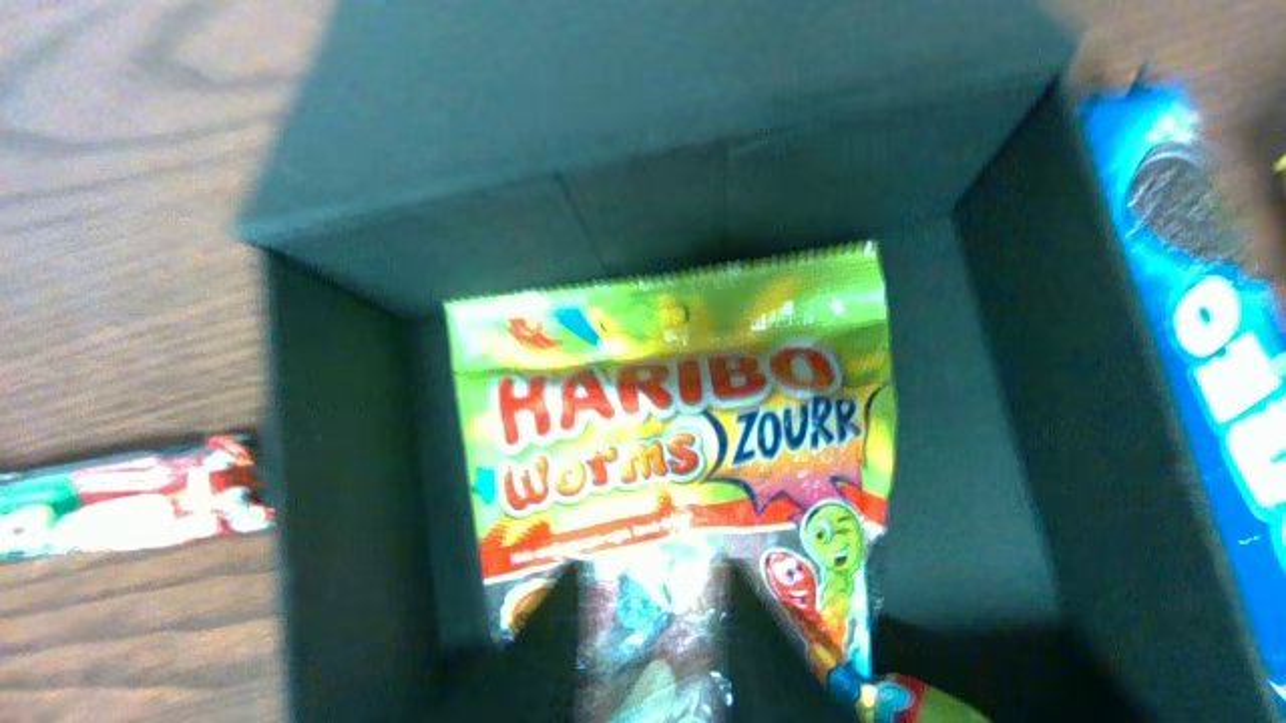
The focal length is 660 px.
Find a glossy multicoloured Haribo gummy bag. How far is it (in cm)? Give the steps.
Position in the image: (680, 402)
Endpoints: (477, 533), (891, 476)
Size in pixels = √((891 − 477)² + (533 − 476)²) = 418 px
Actual size ≈ 11.8 cm
Distance = focal length × actual size ÷ size in pixels = 660 × 11.8 ÷ 418 = 18.6 cm
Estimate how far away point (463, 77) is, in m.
0.178
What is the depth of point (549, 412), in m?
0.190
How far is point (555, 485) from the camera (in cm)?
18.6
